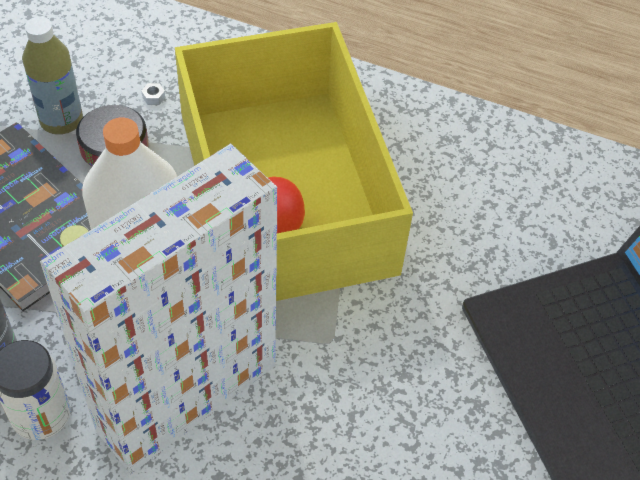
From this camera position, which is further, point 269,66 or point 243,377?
point 269,66

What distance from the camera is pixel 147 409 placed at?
3.096ft

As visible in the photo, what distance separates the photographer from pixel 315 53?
4.130 feet

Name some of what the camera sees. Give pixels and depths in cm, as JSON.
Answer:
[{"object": "book", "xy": [32, 213], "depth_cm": 117.2}, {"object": "bottle", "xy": [51, 78], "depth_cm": 119.1}]

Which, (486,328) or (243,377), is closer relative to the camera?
(243,377)

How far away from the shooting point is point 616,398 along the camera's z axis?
107.5 centimetres

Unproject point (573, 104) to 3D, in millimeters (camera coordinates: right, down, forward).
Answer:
(608, -325, 2424)

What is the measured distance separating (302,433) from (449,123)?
475 mm

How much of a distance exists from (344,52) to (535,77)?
1372 millimetres

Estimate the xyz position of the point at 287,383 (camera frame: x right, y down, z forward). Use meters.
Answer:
(-0.035, 0.154, 1.083)

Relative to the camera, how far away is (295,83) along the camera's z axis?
1.293 meters

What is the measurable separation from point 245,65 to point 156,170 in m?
0.375

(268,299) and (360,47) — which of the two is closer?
(268,299)

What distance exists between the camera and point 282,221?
1.134 m

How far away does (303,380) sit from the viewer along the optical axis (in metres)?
1.086

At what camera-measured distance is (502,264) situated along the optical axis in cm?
118.5

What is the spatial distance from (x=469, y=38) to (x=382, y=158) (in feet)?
4.961

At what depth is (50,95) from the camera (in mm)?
1212
